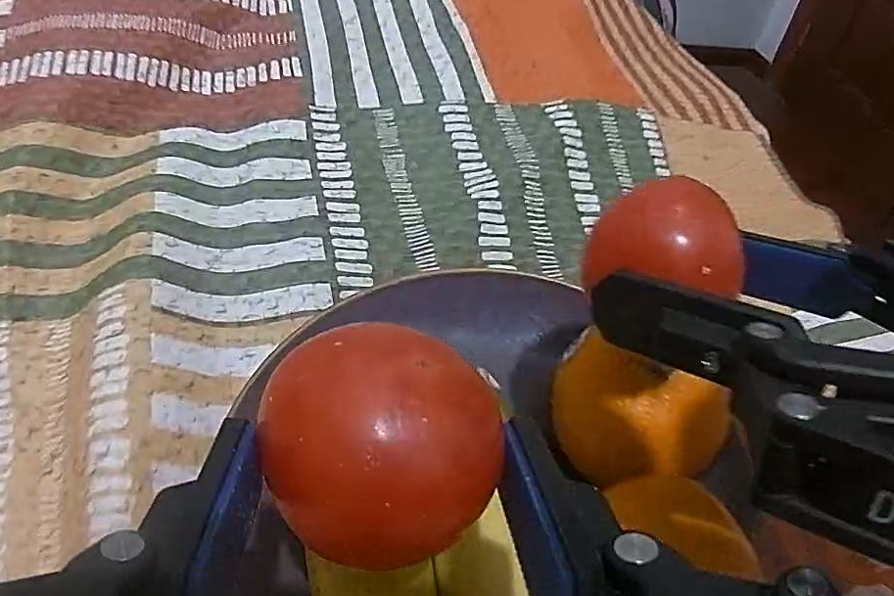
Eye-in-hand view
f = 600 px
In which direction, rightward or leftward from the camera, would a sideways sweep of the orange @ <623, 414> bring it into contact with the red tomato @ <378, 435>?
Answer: Leftward
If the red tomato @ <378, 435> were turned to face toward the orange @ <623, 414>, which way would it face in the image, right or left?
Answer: Right
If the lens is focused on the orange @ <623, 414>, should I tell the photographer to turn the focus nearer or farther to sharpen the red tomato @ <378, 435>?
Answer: Nearer
